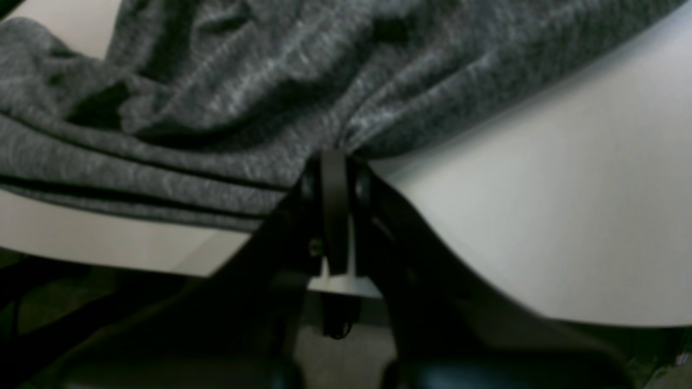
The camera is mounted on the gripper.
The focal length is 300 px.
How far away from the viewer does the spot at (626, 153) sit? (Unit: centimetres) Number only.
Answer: 10.7
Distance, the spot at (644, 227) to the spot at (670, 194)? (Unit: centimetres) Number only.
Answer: 1.4
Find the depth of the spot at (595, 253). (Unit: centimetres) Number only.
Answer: 11.1
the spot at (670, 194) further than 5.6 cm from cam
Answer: yes
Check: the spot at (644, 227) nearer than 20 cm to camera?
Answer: yes
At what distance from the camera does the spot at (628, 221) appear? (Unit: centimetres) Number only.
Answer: 10.9
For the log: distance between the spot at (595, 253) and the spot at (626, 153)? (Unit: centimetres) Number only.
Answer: 3.8
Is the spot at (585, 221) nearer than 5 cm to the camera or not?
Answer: no
